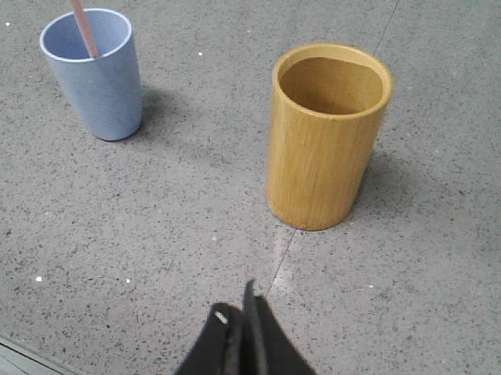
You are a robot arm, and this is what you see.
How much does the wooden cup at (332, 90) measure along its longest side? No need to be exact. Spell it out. six inches
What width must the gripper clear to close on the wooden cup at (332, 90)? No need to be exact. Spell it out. three inches
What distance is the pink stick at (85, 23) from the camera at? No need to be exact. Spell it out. fourteen inches
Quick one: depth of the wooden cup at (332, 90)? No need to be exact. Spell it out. fourteen inches
